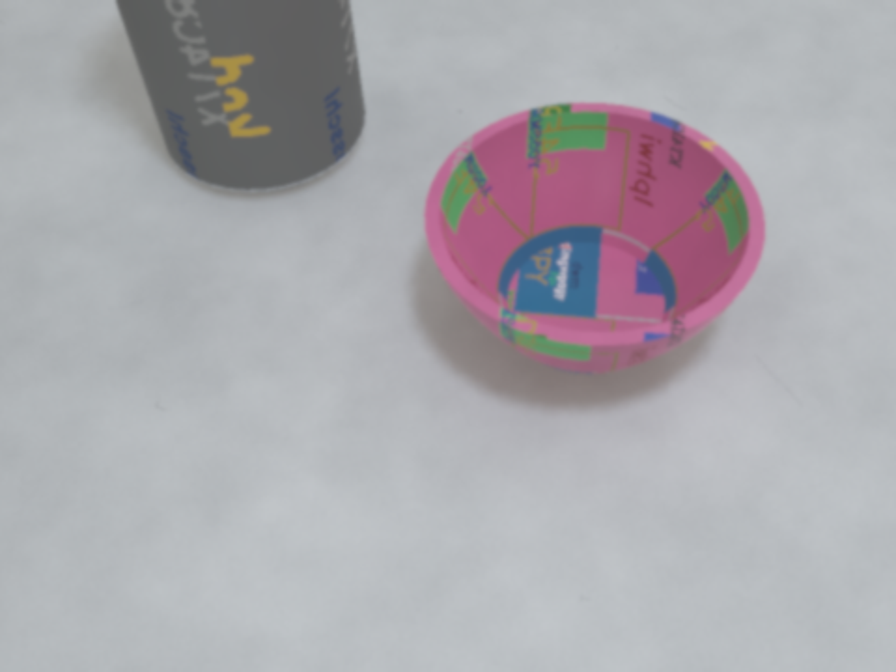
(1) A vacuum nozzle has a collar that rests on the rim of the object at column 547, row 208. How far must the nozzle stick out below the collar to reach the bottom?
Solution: 0.035 m.
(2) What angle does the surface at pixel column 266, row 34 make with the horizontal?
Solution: 90 degrees.
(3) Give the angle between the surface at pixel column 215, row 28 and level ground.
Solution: 90 degrees.
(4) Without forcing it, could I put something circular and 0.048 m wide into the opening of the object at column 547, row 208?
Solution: Yes.
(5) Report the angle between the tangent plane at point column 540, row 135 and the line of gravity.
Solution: 19 degrees.
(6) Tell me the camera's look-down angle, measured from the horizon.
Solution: 52 degrees.
